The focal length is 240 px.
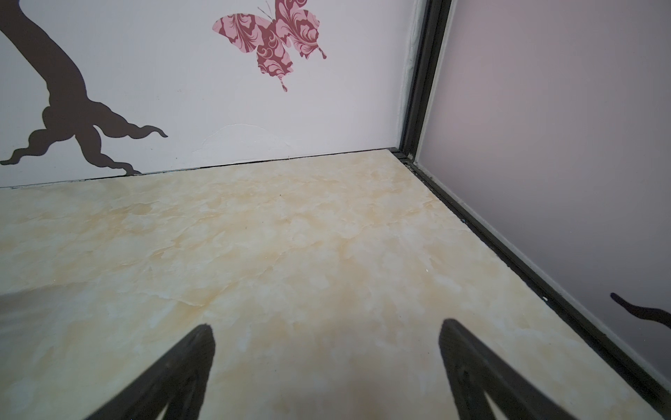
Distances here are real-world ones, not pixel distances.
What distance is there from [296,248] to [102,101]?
1.326ft

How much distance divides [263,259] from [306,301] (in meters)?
0.071

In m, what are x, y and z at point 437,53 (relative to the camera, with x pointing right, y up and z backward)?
(0.208, 0.261, -0.442)

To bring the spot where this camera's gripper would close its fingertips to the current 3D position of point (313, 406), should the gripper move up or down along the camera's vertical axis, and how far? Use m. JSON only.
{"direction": "down", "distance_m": 0.081}

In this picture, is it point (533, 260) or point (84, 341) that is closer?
point (84, 341)

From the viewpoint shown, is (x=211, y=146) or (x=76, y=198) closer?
(x=76, y=198)

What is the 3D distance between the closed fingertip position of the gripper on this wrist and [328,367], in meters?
0.109

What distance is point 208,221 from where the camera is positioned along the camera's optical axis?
0.312m

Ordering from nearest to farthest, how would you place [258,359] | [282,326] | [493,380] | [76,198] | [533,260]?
1. [493,380]
2. [258,359]
3. [282,326]
4. [533,260]
5. [76,198]

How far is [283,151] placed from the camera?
500 millimetres

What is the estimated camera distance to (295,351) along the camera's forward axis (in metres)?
0.190

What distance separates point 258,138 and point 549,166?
0.455m

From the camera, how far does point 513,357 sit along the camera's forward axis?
186 millimetres

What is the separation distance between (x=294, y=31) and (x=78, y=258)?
16.84 inches

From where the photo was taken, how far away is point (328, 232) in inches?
11.75

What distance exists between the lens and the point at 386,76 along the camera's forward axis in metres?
0.487

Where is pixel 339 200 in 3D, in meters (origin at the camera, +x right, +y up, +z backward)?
(0.019, 0.003, -0.354)

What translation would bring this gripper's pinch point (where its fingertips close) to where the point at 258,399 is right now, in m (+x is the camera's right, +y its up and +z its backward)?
(-0.049, -0.079, -0.070)

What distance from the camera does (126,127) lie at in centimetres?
40.8

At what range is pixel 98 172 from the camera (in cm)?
42.5

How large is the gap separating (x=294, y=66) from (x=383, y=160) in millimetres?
234

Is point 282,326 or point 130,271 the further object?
point 130,271

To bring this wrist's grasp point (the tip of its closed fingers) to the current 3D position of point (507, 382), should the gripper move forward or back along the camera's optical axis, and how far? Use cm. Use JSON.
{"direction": "back", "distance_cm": 2.9}

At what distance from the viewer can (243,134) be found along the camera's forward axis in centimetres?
46.5

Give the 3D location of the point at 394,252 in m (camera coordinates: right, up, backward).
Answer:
(0.078, -0.055, -0.272)

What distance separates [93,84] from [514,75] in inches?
24.46

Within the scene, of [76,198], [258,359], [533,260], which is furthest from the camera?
[76,198]
